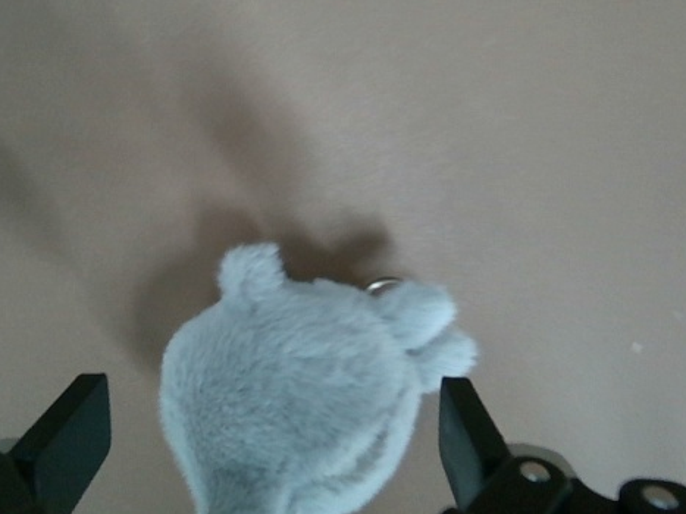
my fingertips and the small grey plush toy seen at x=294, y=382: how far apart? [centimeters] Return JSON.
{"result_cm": 0.9}
